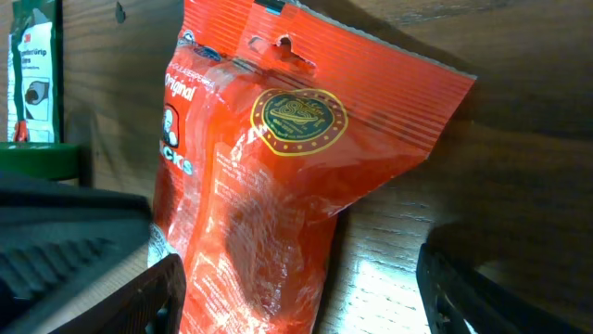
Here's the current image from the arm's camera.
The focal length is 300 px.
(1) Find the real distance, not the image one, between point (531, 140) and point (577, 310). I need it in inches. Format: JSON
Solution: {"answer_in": 1.7}
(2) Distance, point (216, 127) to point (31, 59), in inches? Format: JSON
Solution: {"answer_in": 11.4}
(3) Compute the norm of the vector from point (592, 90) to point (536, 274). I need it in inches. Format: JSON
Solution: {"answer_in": 1.9}
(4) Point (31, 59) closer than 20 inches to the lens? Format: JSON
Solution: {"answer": true}
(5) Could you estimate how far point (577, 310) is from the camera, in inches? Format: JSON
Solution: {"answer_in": 3.0}
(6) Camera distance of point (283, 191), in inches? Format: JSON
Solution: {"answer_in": 3.3}
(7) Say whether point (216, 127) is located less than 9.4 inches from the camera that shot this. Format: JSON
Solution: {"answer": true}
